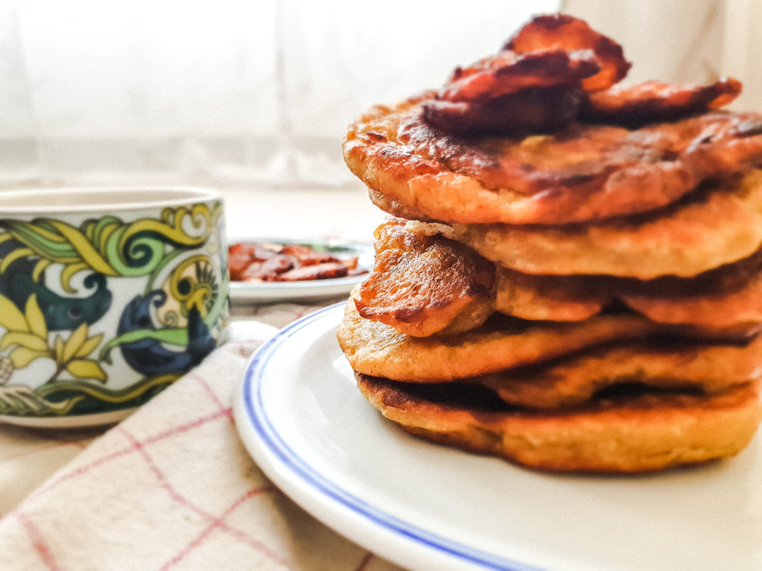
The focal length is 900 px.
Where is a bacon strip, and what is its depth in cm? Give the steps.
Location: (573, 41)
Edges: (524, 26), (628, 68)
Size in the image = sqrt((628 - 524)^2 + (68 - 26)^2) = 112 px
Real size ≈ 2.9 cm
Distance = focal length * real size / size in the image = 900 * 2.9 / 112 = 23.3 cm
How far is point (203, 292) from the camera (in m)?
0.27
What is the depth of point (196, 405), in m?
0.24
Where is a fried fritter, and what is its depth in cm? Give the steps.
Location: (476, 345)
Edges: (343, 352), (661, 330)
Size in the image = sqrt((661 - 343)^2 + (352 - 330)^2) = 319 px
Real size ≈ 7.8 cm
Distance = focal length * real size / size in the image = 900 * 7.8 / 319 = 22.0 cm
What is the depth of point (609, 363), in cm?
21.0
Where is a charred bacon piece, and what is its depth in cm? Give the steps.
Location: (528, 81)
Edges: (428, 121), (618, 45)
Size in the image = sqrt((618 - 428)^2 + (121 - 45)^2) = 205 px
Real size ≈ 5.0 cm
Distance = focal length * real size / size in the image = 900 * 5.0 / 205 = 22.0 cm
